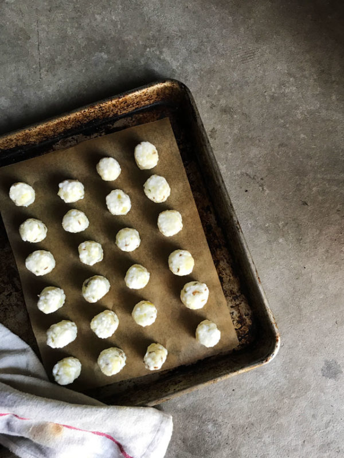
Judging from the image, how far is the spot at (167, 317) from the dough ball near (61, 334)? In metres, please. 0.118 metres.
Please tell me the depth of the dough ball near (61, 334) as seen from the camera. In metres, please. 0.574 metres.
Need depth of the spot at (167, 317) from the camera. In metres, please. 0.596 metres.
